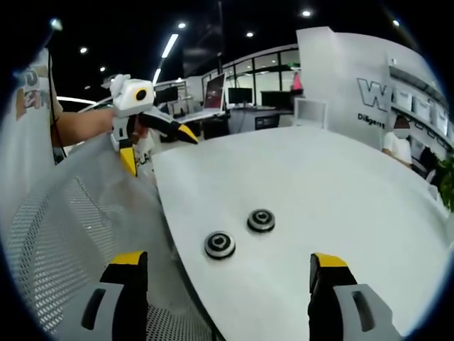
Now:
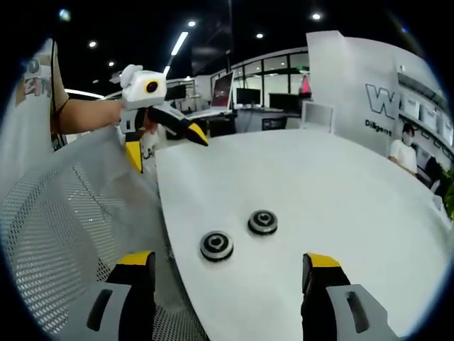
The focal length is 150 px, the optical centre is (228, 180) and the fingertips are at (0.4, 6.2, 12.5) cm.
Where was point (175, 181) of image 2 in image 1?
[173, 184]
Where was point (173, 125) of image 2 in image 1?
[163, 128]
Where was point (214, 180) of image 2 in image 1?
[211, 182]
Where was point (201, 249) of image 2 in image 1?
[205, 248]
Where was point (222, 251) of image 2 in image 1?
[225, 250]
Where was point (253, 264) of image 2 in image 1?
[254, 260]
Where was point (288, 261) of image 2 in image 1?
[287, 256]
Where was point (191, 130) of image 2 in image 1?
[182, 131]
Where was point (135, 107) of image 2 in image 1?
[126, 115]
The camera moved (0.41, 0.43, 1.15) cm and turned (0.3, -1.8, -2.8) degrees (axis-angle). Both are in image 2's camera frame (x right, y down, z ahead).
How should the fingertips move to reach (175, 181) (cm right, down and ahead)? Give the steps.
Same point in image 1: (173, 184)
Lens distortion: small
With the camera's turn undone = (173, 184) rotated by (-0.3, 1.8, 2.8) degrees = (178, 182)
Shift in x = 178 - 175 = 3 px, too small to triangulate
Estimated depth ~ 34.1 cm
Right of the camera ~ -12.6 cm
Down from the camera ~ 0.3 cm
Offset = (right, down, depth) - fingertips = (-12.6, 0.3, 34.1) - (0.4, 6.2, 12.5) = (-13.0, -5.9, 21.6) cm
Between the fingers? no
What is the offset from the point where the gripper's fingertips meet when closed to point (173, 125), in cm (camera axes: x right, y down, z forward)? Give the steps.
Same point in image 1: (163, 128)
Lens distortion: too large to triangulate
Estimated depth ~ 23.6 cm
Right of the camera ~ -9.6 cm
Down from the camera ~ -9.5 cm
Offset = (right, down, depth) - fingertips = (-9.6, -9.5, 23.6) - (0.4, 6.2, 12.5) = (-10.0, -15.7, 11.1) cm
Between the fingers? no
